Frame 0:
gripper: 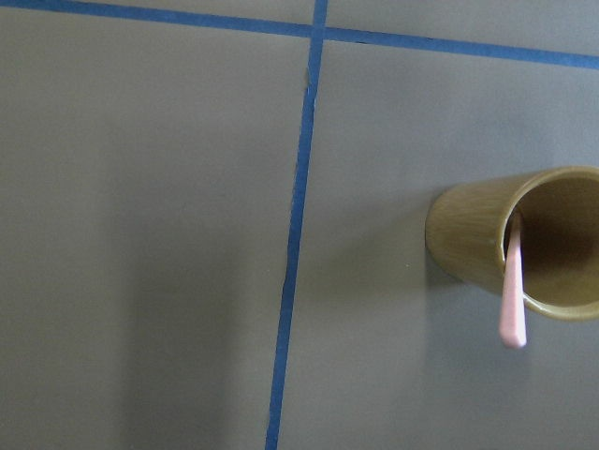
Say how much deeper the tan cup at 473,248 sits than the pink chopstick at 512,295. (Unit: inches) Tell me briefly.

Roughly 3.0 inches farther from the camera.

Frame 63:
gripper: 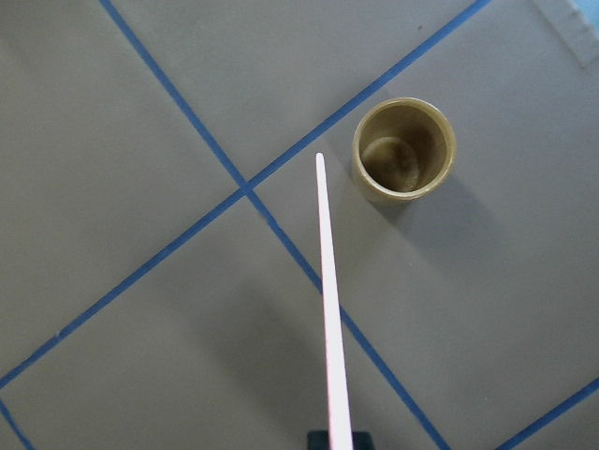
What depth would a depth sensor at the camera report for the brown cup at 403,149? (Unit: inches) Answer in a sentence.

It's about 18.6 inches away.

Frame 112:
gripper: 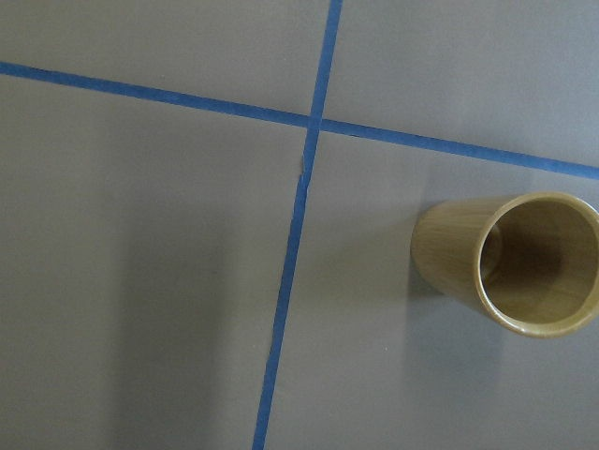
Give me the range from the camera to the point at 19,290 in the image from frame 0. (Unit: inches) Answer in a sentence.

It's 14.1 inches away.

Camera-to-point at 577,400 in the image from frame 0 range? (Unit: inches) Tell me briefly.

About 14.1 inches.

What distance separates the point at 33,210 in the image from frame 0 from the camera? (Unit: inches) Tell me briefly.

Roughly 14.0 inches from the viewpoint.

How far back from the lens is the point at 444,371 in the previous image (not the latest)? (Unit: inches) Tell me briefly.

18.7 inches or so.

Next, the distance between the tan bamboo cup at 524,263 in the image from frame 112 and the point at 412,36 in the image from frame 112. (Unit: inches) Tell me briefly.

Just about 8.1 inches.

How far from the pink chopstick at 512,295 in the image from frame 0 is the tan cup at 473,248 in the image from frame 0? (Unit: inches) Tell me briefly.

Around 3.1 inches, point to point.

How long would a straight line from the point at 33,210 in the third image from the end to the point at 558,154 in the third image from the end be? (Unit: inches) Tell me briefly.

Close to 17.0 inches.

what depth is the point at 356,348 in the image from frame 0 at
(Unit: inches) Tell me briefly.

14.1 inches or so.

